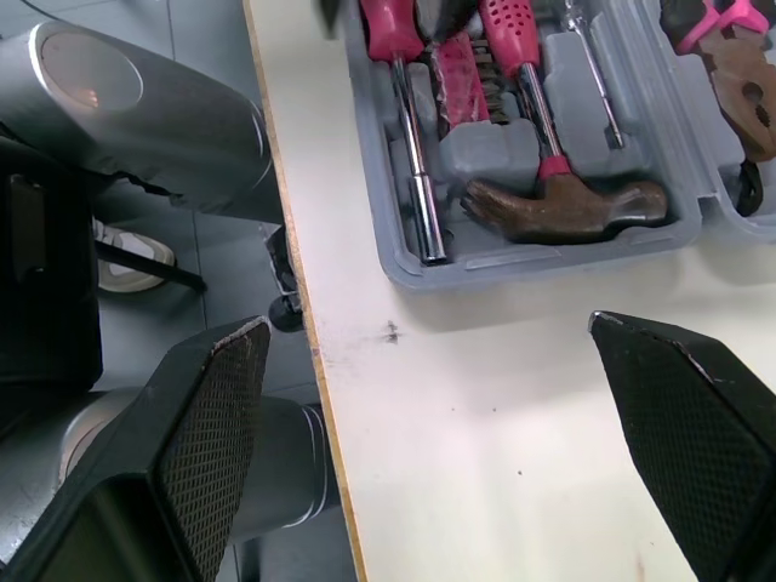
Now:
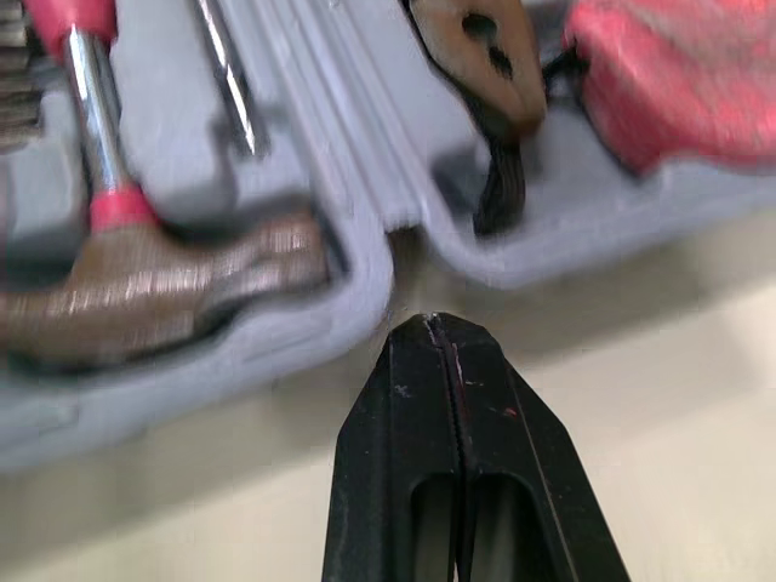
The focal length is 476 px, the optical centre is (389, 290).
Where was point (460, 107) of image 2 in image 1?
[737, 139]
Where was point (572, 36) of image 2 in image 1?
out of view
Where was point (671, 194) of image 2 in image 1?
out of view
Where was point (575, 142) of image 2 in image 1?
out of view
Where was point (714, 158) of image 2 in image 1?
out of view
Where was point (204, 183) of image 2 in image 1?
[601, 159]
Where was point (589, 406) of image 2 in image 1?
out of view
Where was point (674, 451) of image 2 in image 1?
out of view
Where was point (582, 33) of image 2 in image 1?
out of view
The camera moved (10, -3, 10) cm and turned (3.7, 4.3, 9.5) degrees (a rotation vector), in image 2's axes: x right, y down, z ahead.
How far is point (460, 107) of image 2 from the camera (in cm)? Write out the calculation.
In image 1: (737, 139)
Lens distortion: small
With the camera's turn undone = (737, 139) rotated by (-3.7, -4.3, -9.5) degrees = (654, 130)
Disparity in x = 654 - 460 = 194 px
Pixels from centre = 654 - 389 = 265 px
Depth = (focal length * move right - pixels from centre * move ahead) / disparity = (476 * 10 - 265 * 10) / 194 = (4760 - 2650) / 194 = 2110 / 194 = 10.9 cm
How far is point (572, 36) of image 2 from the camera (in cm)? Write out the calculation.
In image 1: out of view, so can't triangulate
Depth ~ 11.0 cm
